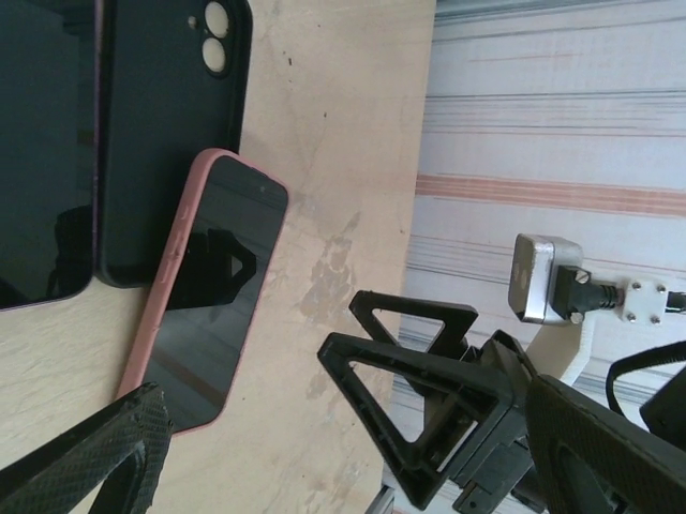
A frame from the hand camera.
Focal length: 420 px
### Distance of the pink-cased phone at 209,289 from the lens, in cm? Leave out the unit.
22

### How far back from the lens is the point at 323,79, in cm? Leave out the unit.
31

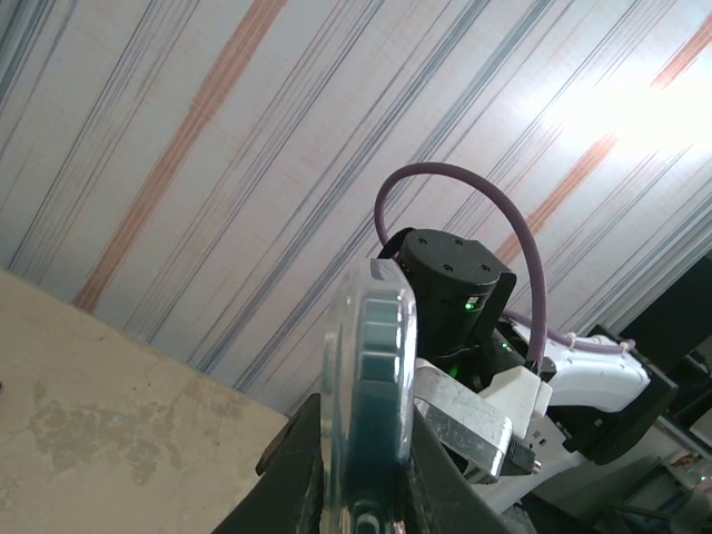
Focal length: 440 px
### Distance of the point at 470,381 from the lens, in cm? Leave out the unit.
25

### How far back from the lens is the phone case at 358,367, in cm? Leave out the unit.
7

